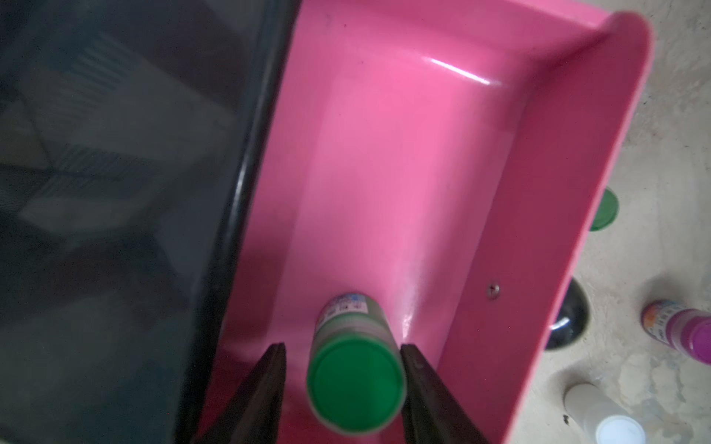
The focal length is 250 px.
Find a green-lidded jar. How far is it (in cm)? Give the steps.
Pixel: (356, 372)
Opposite edges: (308, 371), (400, 357)
Span in pixels = sqrt((400 - 308)**2 + (371 - 357)**2) = 93 px
Physical span ~ 2.8 cm
Distance from the camera = focal length * physical span / span in pixels = 250 * 2.8 / 93 = 7.5 cm
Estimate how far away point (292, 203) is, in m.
0.108
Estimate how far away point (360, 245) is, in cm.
11.1
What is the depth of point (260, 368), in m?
0.079
